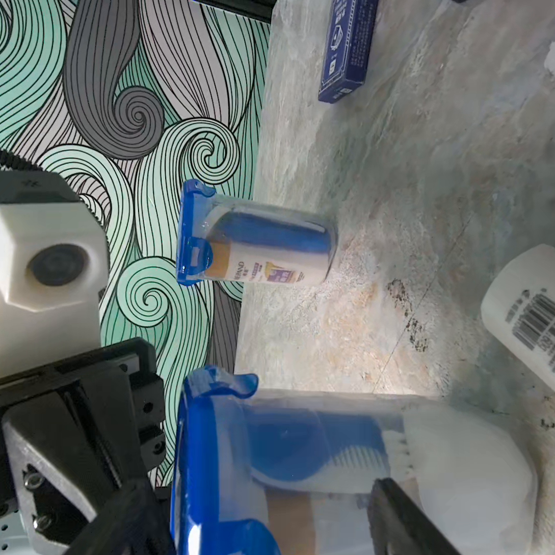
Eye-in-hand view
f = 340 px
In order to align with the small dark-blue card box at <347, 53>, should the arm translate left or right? For the small dark-blue card box at <347, 53>, it's right.
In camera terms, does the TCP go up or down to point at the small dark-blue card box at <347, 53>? Up.
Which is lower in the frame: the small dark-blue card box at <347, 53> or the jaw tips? In the frame, the jaw tips appear lower than the small dark-blue card box at <347, 53>.
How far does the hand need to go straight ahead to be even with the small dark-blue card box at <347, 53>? 11.6 inches in the pointing direction.
